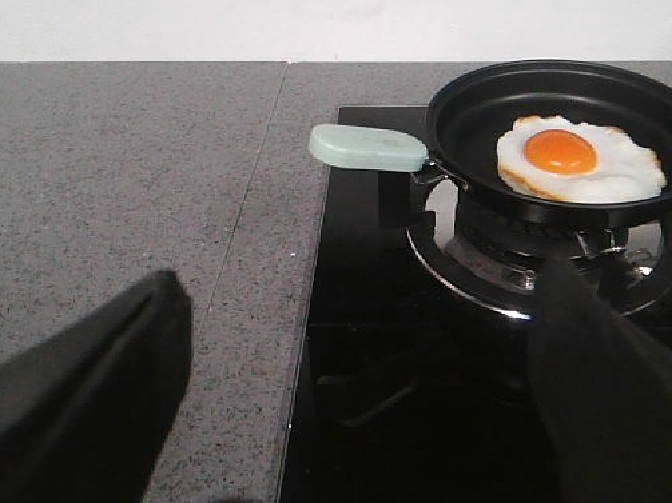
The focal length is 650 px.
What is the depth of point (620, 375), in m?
0.090
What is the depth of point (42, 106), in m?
0.597
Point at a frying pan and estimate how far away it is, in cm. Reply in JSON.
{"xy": [474, 110], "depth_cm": 44.0}
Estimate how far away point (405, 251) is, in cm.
42.5
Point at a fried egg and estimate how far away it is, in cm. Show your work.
Pixel: (555, 158)
Edges: (497, 148), (662, 175)
Size in the image = √((662 − 497)² + (175 − 148)²) = 167 px
Real size ≈ 9.2 cm
Distance from the camera = focal length × real size ÷ size in the image = 650 × 9.2 ÷ 167 = 35.8 cm
